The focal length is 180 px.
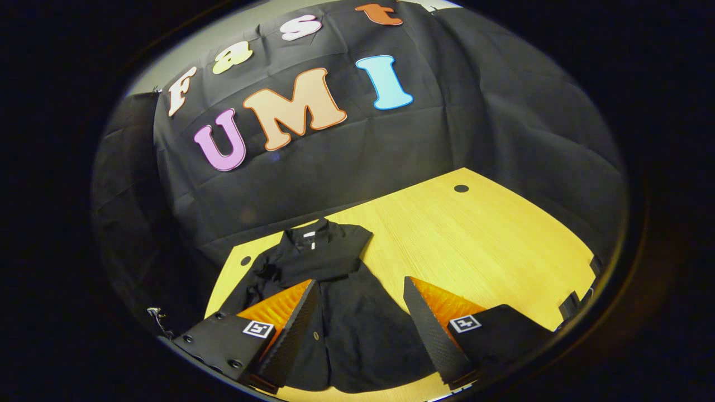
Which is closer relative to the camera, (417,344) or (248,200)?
(417,344)

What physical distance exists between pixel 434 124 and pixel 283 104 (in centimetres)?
61.0

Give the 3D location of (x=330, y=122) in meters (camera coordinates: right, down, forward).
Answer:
(-0.089, -0.416, 0.616)

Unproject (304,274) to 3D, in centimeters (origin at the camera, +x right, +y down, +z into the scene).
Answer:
(-11.9, 15.4, 41.8)

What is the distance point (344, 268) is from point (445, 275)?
0.220 m

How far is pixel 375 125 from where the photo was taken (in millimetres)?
628

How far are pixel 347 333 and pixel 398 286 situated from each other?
0.149 m

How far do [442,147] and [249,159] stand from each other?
0.830 metres

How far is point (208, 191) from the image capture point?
69.4 centimetres

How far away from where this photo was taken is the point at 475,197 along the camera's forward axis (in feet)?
1.652

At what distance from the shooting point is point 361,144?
670 millimetres

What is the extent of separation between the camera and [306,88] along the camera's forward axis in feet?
1.709

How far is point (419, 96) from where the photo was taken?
551mm

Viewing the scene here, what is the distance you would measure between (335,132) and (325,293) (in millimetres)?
624

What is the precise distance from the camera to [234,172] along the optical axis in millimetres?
684

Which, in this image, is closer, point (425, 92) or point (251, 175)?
point (425, 92)

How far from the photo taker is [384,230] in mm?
511

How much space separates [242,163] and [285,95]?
376 millimetres

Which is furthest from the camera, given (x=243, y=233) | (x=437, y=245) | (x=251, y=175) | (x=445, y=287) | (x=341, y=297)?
(x=243, y=233)

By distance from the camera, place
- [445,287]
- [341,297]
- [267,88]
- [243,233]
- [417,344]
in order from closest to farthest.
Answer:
[417,344]
[445,287]
[341,297]
[267,88]
[243,233]

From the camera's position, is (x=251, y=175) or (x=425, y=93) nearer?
(x=425, y=93)

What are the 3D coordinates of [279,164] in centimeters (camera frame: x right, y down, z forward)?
(-30.9, -25.3, 69.6)

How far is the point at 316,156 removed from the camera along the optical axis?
2.262 ft
